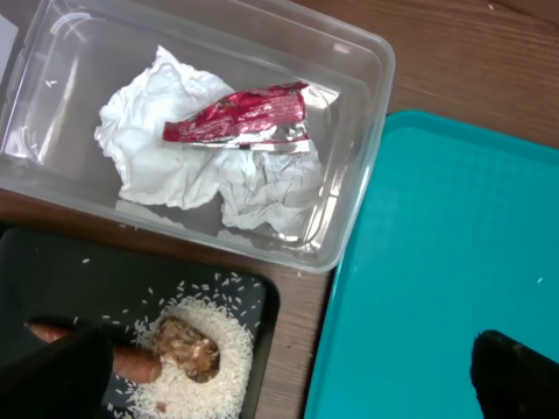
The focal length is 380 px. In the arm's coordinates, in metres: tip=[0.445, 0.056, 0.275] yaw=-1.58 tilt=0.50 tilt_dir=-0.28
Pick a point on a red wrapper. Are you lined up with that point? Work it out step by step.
Red wrapper: at (254, 120)
Going straight down, the gripper lands at: (253, 260)
Offset right in the image ≈ 0.000 m
Offset up in the image ≈ 0.118 m
Image right, in the arm's axes = (cos(yaw), sin(yaw)) = (cos(-1.58), sin(-1.58)) = (-0.009, -1.000)
Image up, in the arm's axes = (-sin(yaw), cos(yaw)) = (1.000, -0.009)
Move = offset right × image right + offset up × image up = 0.000 × (-0.009, -1.000) + 0.118 × (1.000, -0.009) = (0.118, -0.001) m
Target = tip + move = (0.445, 0.056) + (0.118, -0.001) = (0.563, 0.055) m
Distance to move = √(0.118² + (-0.001)²) = 0.118 m
Lined up (within 0.02 m)? 0.118 ≥ 0.02, so no
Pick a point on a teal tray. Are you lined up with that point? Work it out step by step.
Teal tray: at (485, 246)
Going straight down, the gripper lands at: (253, 260)
Offset right in the image ≈ 0.251 m
Offset up in the image ≈ 0.008 m
Image right, in the arm's axes = (cos(yaw), sin(yaw)) = (cos(-1.58), sin(-1.58)) = (-0.009, -1.000)
Image up, in the arm's axes = (-sin(yaw), cos(yaw)) = (1.000, -0.009)
Move = offset right × image right + offset up × image up = 0.251 × (-0.009, -1.000) + 0.008 × (1.000, -0.009) = (0.006, -0.251) m
Target = tip + move = (0.445, 0.056) + (0.006, -0.251) = (0.451, -0.195) m
Distance to move = √(0.006² + (-0.251)²) = 0.251 m
Lined up (within 0.02 m)? 0.251 ≥ 0.02, so no
